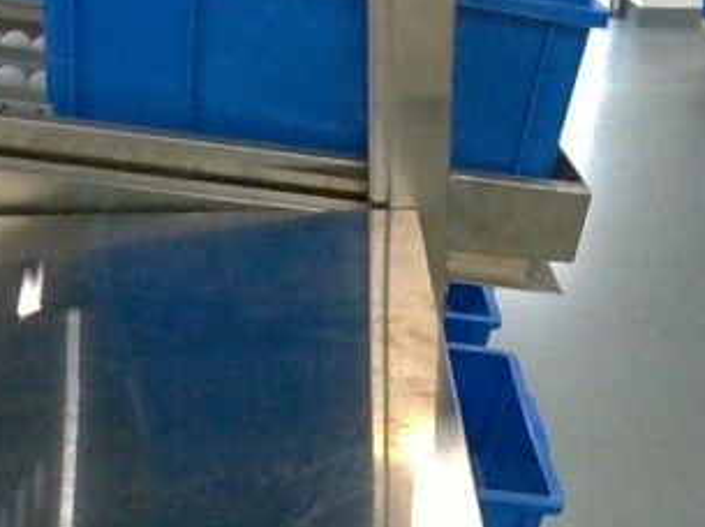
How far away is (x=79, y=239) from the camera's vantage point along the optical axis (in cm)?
71.4

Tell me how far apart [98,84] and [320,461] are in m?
0.49

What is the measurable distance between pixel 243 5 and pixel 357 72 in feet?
0.35

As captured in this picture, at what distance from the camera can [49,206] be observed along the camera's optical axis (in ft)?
2.56

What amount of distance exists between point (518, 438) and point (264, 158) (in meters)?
0.60

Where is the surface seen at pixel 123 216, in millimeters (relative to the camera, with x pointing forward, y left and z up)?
(752, 183, 36)

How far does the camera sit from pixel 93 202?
78.0 centimetres

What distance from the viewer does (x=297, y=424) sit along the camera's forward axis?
486mm

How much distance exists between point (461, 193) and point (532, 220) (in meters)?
0.07

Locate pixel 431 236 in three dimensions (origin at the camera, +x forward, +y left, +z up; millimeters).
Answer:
(766, -64, 20)

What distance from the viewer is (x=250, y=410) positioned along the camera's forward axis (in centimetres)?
49.8

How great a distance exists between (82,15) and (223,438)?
0.47 m

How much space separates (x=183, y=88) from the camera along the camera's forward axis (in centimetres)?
82.3

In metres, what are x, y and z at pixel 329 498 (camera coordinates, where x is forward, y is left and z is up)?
(0.427, 0.011, -0.111)

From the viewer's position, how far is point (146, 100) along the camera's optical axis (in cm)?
82.9

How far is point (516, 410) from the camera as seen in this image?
1238 millimetres

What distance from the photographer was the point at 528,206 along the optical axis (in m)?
0.82

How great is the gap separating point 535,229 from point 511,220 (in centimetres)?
2.3
